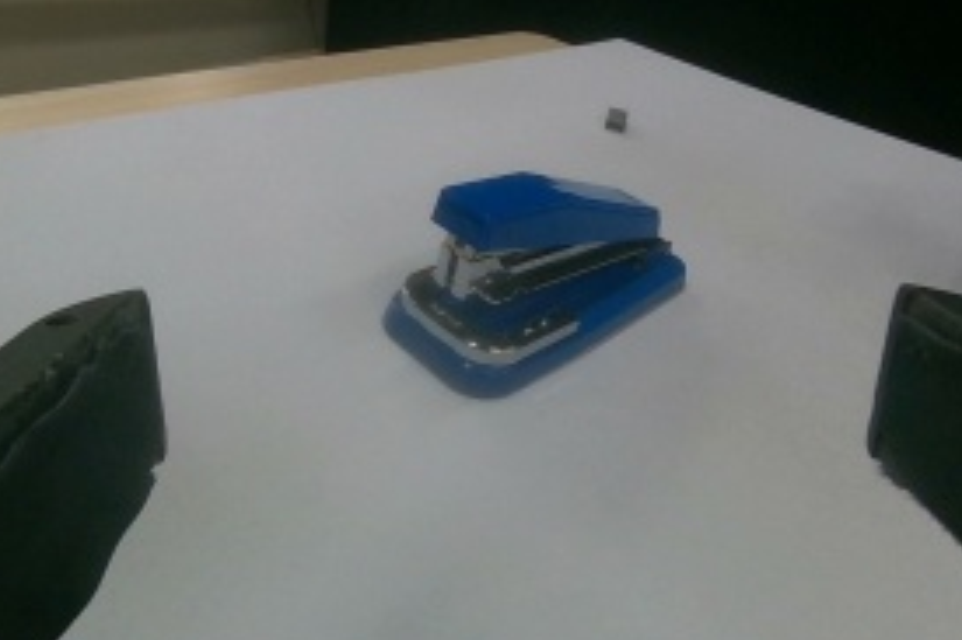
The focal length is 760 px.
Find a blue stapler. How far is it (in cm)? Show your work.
Pixel: (557, 267)
Edge pixels: (391, 337), (637, 203)
Apparent span = √((637 - 391)² + (337 - 203)²) = 280 px
Physical span ≈ 10.8 cm
Depth = focal length × physical span / apparent span = 760 × 10.8 / 280 = 29.3 cm
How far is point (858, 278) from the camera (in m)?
0.362
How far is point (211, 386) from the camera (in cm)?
23.6
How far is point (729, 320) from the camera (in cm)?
31.3
